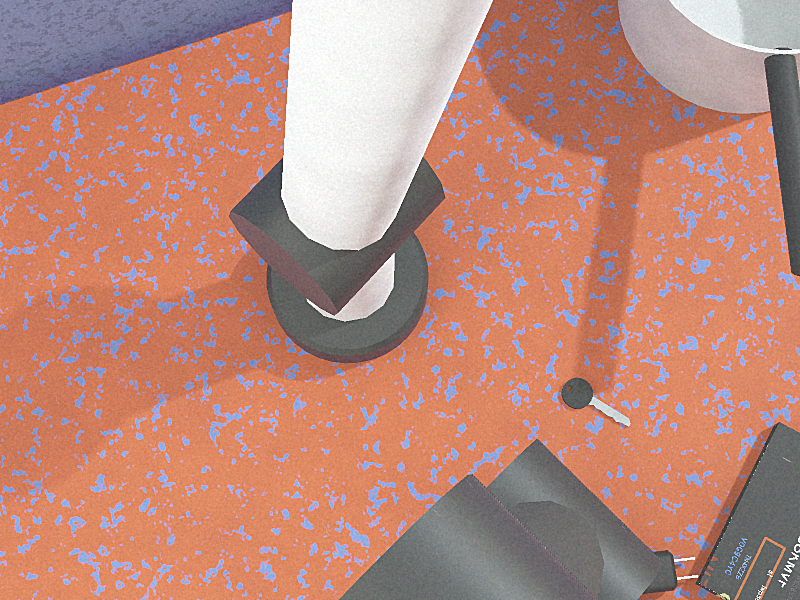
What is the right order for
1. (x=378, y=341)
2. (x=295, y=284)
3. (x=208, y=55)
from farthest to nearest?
(x=208, y=55)
(x=378, y=341)
(x=295, y=284)

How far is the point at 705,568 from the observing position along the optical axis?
939mm

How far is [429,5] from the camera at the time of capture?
39.8cm

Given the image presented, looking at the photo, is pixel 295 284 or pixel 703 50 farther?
pixel 703 50

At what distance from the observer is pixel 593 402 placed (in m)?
0.969

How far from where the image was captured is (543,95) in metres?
1.034

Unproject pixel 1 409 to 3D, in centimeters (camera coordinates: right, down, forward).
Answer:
(-29.9, 8.2, 97.0)

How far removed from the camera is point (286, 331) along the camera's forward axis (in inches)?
37.94

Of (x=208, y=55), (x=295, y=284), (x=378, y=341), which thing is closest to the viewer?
(x=295, y=284)

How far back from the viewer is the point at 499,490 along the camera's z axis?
71.6cm

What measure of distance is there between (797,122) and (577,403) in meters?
0.257

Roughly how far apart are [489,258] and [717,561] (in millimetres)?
281

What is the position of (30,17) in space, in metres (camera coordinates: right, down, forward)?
(-0.276, -0.211, 0.963)

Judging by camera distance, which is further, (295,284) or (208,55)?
(208,55)

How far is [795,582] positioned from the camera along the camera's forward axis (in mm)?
924

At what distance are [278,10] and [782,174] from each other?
444 millimetres

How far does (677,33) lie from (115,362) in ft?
1.598

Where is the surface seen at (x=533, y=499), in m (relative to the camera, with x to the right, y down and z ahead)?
(0.074, 0.111, 0.716)

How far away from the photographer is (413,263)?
37.89 inches

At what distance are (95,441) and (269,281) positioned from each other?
17.7cm

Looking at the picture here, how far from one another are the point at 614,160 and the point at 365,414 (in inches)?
11.09

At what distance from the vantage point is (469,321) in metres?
0.987
